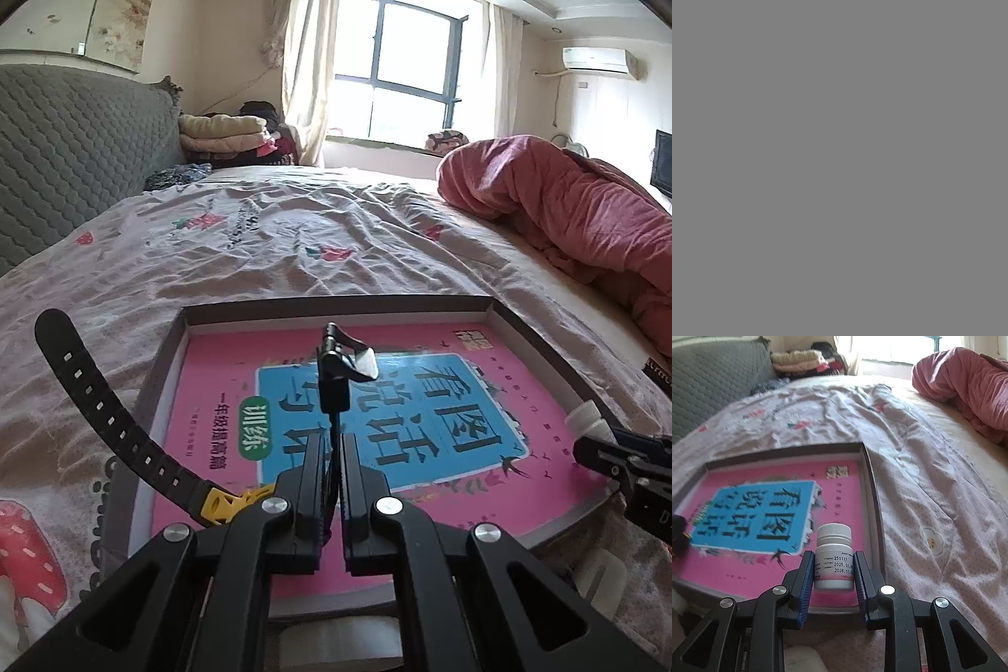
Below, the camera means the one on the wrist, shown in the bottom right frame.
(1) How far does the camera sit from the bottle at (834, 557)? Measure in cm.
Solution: Somewhere near 10.7 centimeters.
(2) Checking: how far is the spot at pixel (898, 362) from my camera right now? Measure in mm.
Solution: It's 1958 millimeters away.
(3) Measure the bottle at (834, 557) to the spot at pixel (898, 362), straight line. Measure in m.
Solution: 2.991 meters
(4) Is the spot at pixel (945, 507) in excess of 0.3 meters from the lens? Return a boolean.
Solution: false
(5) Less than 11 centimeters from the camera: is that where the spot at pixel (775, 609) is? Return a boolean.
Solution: true
